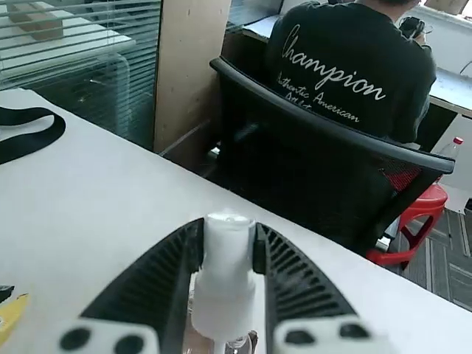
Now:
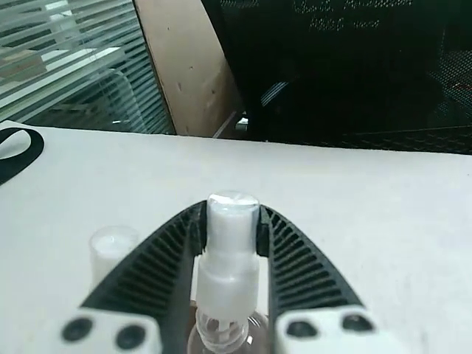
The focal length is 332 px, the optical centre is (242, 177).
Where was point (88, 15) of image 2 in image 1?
out of view
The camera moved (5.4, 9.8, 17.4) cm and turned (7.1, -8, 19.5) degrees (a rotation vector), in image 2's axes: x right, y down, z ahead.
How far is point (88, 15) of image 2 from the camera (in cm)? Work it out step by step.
Same point in image 1: out of view, so can't triangulate
Depth by eye ≈ 91.1 cm
